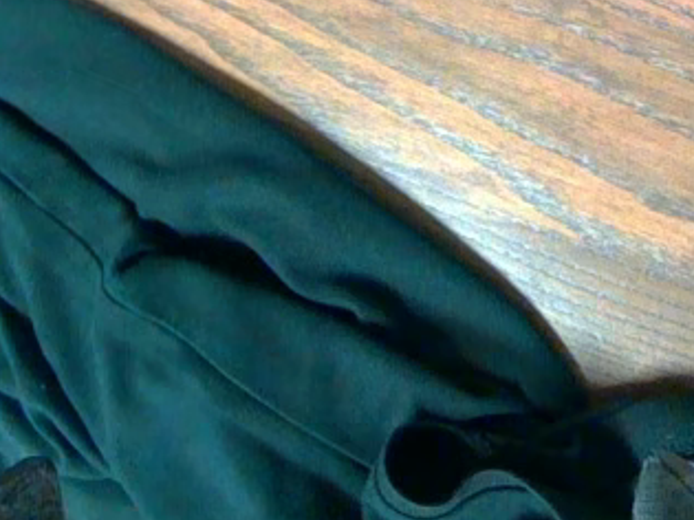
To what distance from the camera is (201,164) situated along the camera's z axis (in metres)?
0.29

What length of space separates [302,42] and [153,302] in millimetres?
119

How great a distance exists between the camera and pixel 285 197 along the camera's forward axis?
10.86 inches

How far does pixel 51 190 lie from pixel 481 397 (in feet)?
0.66

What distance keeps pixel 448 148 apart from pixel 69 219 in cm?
16.4

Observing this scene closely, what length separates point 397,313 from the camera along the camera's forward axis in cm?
26.8

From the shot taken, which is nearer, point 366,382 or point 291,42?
point 366,382

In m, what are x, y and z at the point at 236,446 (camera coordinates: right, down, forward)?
(-0.042, 0.071, 0.273)

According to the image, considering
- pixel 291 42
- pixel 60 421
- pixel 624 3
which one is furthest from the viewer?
pixel 60 421

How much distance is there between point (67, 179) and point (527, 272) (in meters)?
0.20

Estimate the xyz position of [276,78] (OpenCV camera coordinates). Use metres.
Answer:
(-0.028, -0.073, 0.287)

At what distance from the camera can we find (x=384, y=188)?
0.908 ft

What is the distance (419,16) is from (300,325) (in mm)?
124

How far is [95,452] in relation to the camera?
0.30m

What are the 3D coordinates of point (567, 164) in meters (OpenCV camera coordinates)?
(0.078, -0.034, 0.253)

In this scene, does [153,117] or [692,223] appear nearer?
[692,223]

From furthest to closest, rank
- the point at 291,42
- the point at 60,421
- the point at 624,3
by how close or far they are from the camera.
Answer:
1. the point at 60,421
2. the point at 291,42
3. the point at 624,3

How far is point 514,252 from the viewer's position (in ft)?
0.86

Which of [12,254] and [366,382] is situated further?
[12,254]

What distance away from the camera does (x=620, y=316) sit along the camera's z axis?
0.25 m

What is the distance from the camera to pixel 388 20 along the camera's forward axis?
0.27 meters

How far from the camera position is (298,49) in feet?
0.92

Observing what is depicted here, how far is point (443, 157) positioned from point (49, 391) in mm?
194
